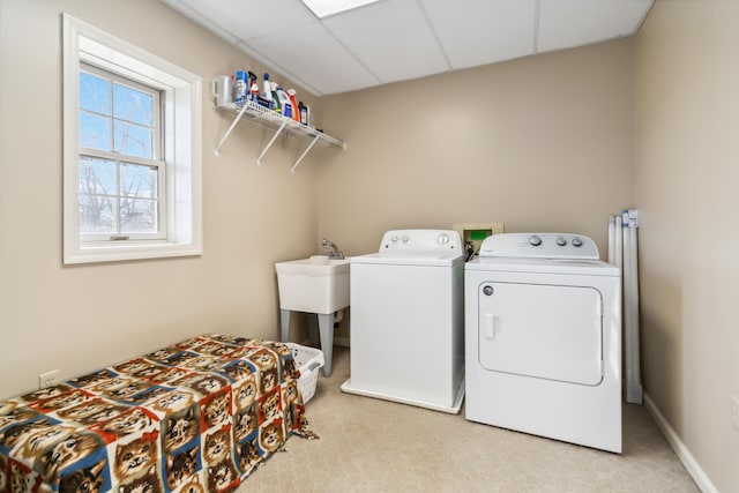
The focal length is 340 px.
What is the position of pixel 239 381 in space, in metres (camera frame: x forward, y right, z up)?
(1.52, -0.57, -0.60)

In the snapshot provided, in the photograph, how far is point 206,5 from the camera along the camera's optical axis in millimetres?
1926

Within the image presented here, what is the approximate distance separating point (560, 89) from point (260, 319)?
2.77 m

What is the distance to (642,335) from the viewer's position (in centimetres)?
219

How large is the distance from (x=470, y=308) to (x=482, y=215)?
3.40ft

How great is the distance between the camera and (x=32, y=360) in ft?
4.65

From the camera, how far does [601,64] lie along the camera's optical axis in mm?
2361

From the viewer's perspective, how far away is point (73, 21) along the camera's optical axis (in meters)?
1.51

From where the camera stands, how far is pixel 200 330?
2121mm

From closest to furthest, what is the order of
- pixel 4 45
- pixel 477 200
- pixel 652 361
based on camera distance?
pixel 4 45, pixel 652 361, pixel 477 200

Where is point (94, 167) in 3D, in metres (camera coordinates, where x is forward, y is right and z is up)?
(1.76, -1.41, 0.40)

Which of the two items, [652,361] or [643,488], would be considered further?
[652,361]

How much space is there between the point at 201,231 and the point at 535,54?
8.66 ft

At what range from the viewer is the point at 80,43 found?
5.24 ft

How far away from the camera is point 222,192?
2277mm

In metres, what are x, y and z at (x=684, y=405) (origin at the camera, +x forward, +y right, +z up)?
(1.58, 1.45, -0.73)

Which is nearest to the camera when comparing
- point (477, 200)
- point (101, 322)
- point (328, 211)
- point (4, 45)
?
point (4, 45)

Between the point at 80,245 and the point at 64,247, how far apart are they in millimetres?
100

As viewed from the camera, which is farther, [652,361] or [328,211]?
[328,211]

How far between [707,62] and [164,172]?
8.91ft

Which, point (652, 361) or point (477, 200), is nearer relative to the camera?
point (652, 361)

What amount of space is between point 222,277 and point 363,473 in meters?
1.45

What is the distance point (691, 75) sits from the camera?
1.50 metres
